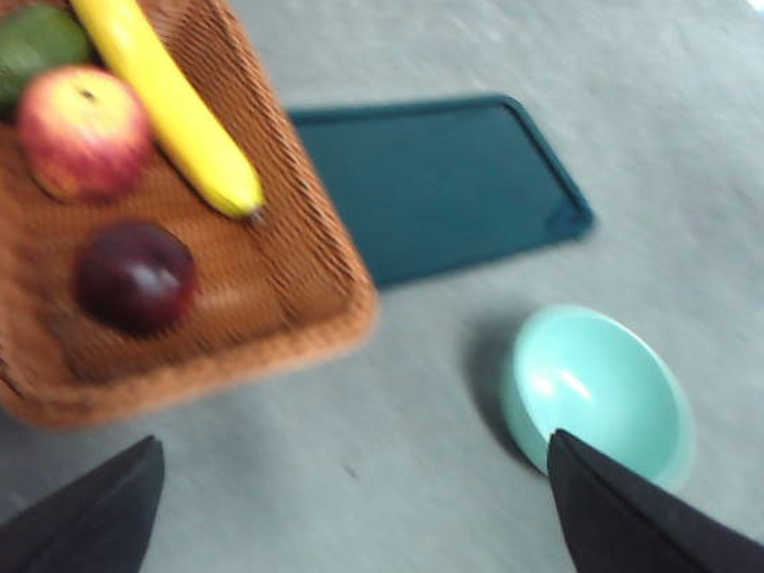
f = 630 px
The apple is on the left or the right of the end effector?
left
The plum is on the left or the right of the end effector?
left
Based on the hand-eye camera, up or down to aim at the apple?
up
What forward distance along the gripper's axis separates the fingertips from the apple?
about 23.7 centimetres
